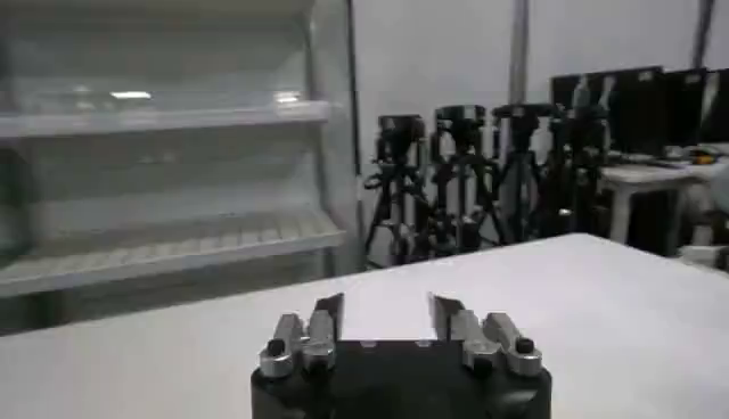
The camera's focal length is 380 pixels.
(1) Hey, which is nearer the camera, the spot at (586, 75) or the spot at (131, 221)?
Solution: For the spot at (586, 75) versus the spot at (131, 221), closer to the camera is the spot at (131, 221).
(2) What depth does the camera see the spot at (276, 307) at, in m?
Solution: From the viewpoint of this photo, the spot at (276, 307) is 0.55 metres away.
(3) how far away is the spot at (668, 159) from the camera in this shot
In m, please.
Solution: Measured from the camera, the spot at (668, 159) is 1.81 metres away.
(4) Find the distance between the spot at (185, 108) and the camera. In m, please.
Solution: In this image, the depth of the spot at (185, 108) is roughly 1.25 metres.
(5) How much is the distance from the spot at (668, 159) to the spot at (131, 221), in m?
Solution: As the crow flies, the spot at (668, 159) to the spot at (131, 221) is 2.34 metres.
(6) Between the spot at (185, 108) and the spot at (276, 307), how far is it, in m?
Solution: The direct distance between the spot at (276, 307) and the spot at (185, 108) works out to 0.98 metres.
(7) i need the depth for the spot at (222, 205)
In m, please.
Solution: The spot at (222, 205) lies at roughly 1.33 metres from the camera.
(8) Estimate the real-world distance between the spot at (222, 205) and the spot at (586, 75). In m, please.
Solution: The spot at (222, 205) and the spot at (586, 75) sit about 1.69 metres from each other.
